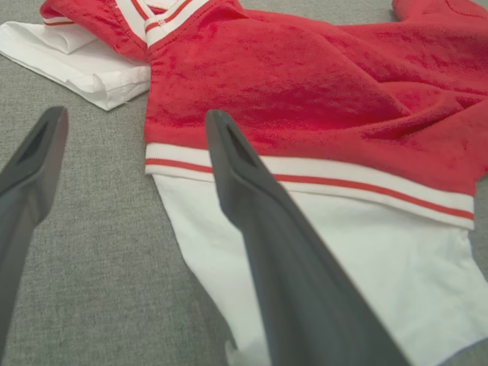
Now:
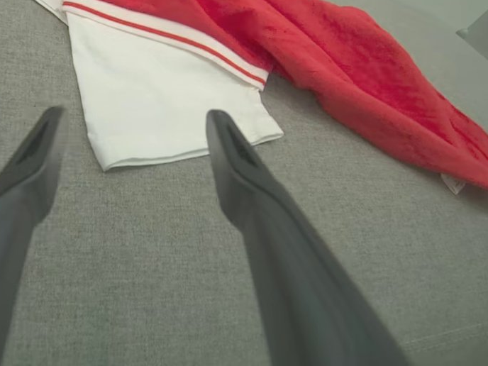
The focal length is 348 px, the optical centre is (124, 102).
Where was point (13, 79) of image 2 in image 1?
hidden
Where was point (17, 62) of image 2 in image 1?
hidden
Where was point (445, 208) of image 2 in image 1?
out of view
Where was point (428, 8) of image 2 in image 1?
out of view
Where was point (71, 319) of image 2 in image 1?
out of view
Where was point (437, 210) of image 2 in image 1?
out of view
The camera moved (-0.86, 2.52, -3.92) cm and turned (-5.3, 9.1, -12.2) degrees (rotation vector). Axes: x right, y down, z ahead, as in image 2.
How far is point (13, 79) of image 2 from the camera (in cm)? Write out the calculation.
Match in image 1: hidden, so can't triangulate
Depth by eye ~ 21.2 cm
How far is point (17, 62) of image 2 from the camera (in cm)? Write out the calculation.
Match in image 1: hidden, so can't triangulate
Depth by eye ~ 22.0 cm
